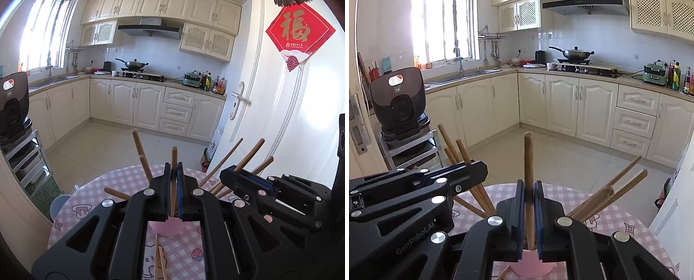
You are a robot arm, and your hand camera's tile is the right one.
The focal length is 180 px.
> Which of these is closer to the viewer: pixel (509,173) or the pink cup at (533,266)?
the pink cup at (533,266)
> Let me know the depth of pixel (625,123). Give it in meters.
roughly 1.537 meters
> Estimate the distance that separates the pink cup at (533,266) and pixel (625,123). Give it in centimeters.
roughly 167.5 centimeters
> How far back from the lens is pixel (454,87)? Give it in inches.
roughly 61.6 inches
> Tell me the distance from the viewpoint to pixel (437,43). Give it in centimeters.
roughly 185.7 centimeters
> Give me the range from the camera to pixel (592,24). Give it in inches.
roughly 69.5 inches
